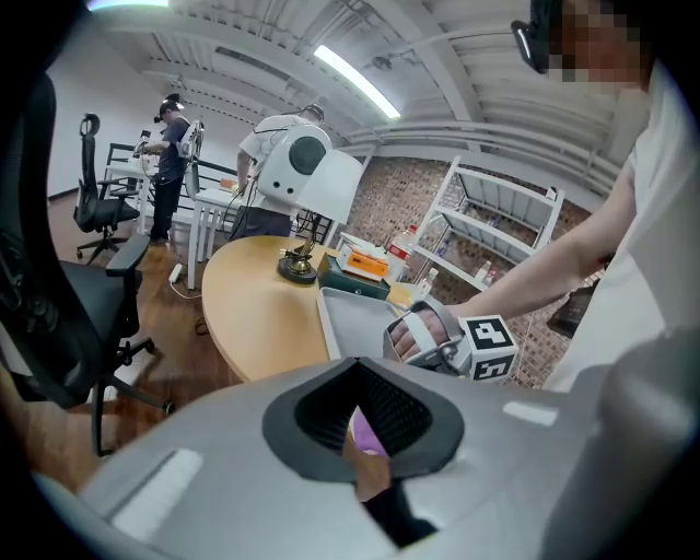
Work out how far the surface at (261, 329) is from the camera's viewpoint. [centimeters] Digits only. 26.3
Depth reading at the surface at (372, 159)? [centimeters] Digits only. 280.9
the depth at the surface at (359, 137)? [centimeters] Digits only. 278.5
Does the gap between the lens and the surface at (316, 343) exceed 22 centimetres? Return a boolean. True
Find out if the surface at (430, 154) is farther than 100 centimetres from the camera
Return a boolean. True
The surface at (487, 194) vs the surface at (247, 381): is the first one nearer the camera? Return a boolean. False
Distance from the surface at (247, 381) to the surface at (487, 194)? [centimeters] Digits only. 193.1
